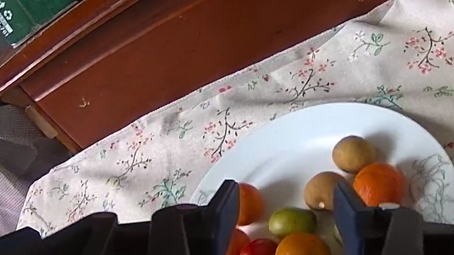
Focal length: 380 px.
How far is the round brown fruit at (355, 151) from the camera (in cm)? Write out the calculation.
Actual size ≈ 2.7 cm
Endpoints: (336, 164), (369, 143)
Size in the image = √((369 − 336)² + (164 − 143)²) = 39 px
Distance from the camera = focal length × actual size / size in the image = 380 × 2.7 / 39 = 26.3 cm
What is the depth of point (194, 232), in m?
0.095
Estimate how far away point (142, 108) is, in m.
0.406
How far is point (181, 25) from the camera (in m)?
0.348
